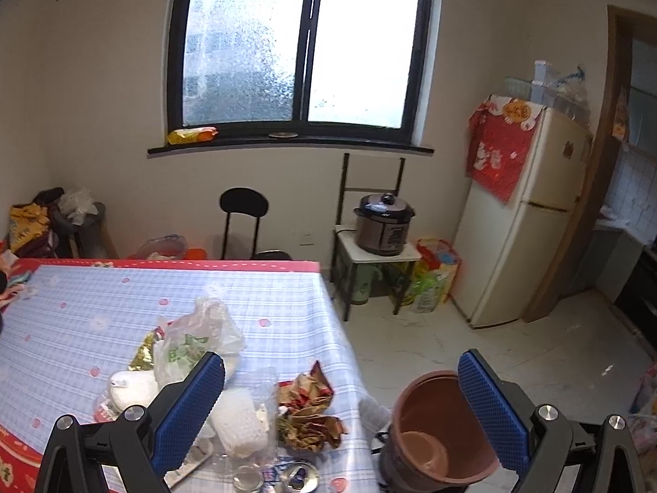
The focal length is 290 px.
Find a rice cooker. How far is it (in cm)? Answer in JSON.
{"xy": [383, 216], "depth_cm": 132.1}
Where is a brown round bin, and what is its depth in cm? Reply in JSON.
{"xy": [438, 445], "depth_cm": 65.5}
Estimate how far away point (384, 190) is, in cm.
165.5
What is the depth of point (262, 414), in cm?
39.1
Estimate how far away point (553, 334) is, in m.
1.67
